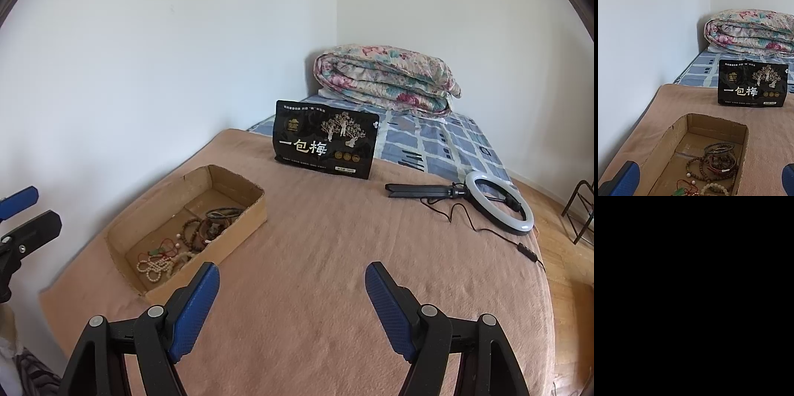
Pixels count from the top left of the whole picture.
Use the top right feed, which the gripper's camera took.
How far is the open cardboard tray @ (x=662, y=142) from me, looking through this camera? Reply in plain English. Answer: 37 cm or so.
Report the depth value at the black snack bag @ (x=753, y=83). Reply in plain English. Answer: Close to 56 cm.
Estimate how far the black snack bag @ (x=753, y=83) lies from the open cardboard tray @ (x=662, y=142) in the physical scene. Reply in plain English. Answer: They're about 35 cm apart.
